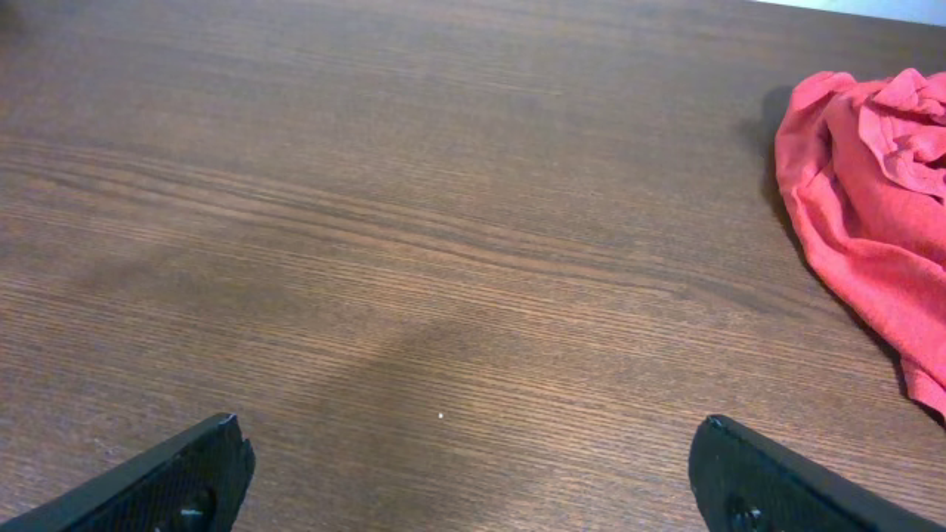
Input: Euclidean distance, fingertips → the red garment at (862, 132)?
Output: approximately 30.4 cm
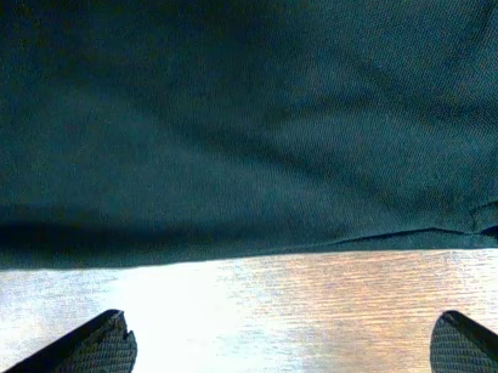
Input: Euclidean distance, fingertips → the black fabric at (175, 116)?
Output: approximately 11.1 cm
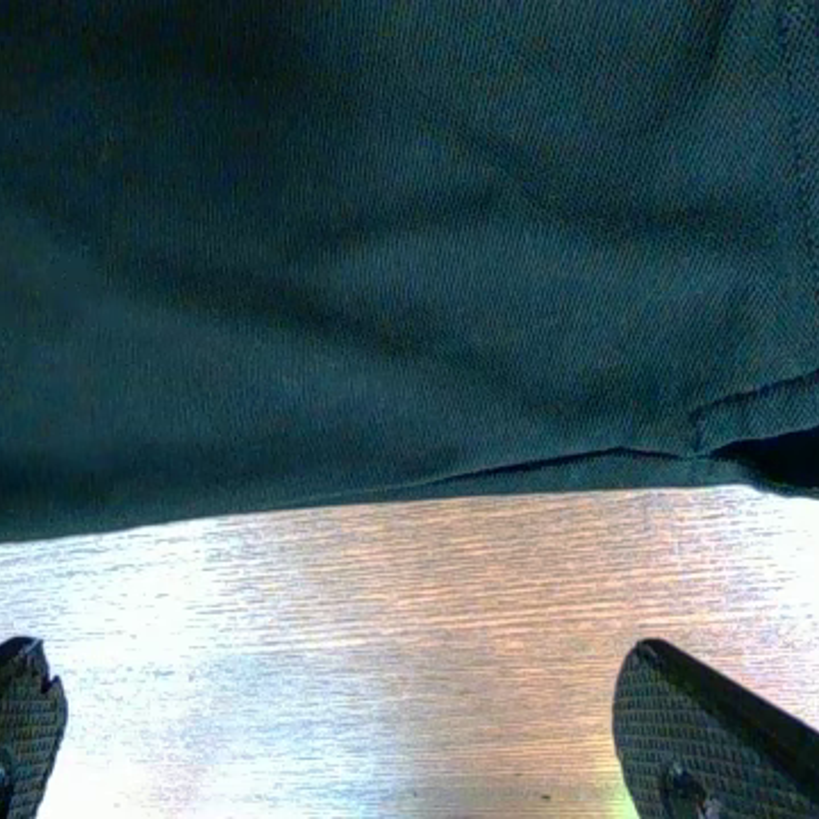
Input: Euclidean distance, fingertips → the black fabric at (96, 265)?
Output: approximately 11.7 cm
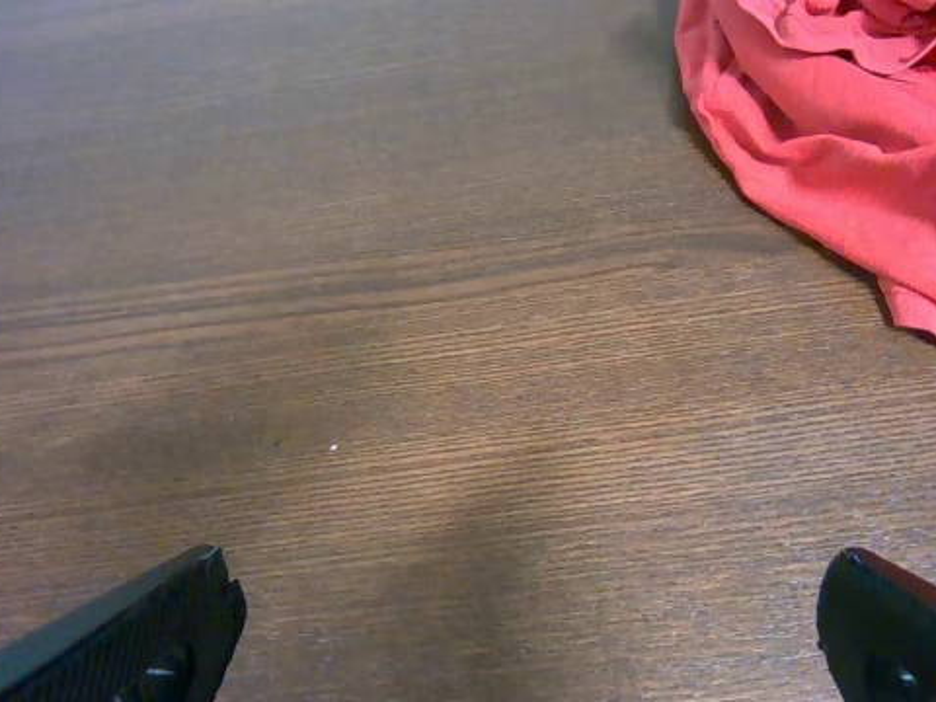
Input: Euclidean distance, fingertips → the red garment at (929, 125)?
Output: approximately 22.3 cm
